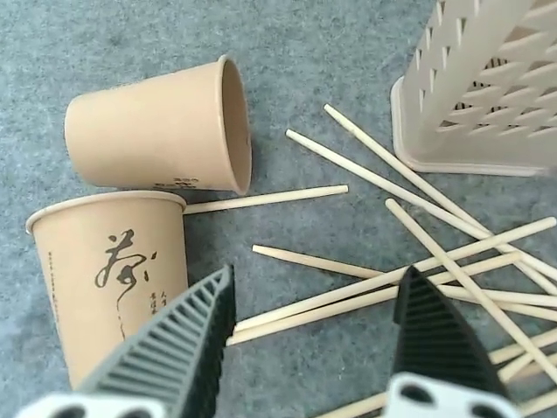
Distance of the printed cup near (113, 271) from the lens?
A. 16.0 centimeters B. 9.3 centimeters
A.
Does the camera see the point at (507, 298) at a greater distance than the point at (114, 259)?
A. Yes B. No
A.
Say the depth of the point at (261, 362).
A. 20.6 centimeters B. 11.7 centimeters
A.
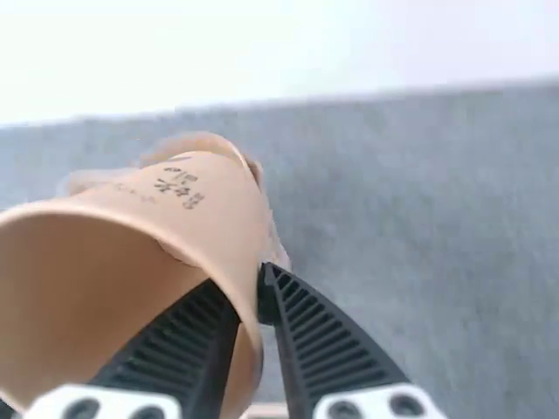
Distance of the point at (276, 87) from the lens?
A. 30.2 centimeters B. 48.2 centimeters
B.
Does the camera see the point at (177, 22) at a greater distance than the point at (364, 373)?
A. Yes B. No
A.
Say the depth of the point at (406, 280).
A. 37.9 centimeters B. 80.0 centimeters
A.
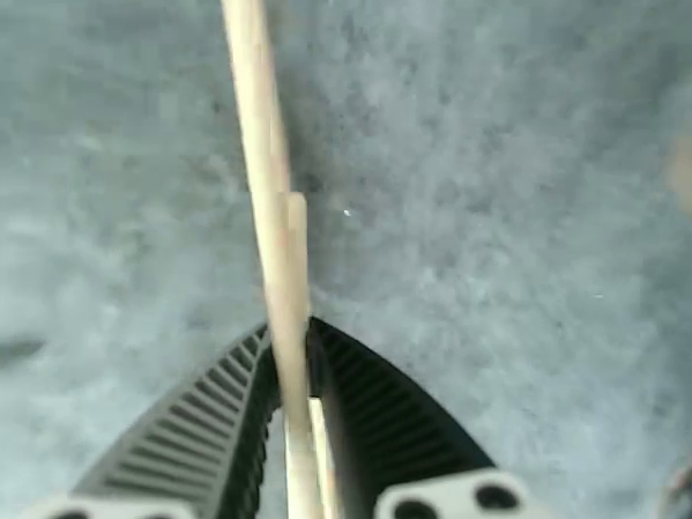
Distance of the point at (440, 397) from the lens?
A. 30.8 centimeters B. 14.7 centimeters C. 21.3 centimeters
B.
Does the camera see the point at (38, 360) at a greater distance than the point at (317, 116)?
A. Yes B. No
A.
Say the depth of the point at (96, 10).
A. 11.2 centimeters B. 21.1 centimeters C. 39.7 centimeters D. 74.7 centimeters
A.
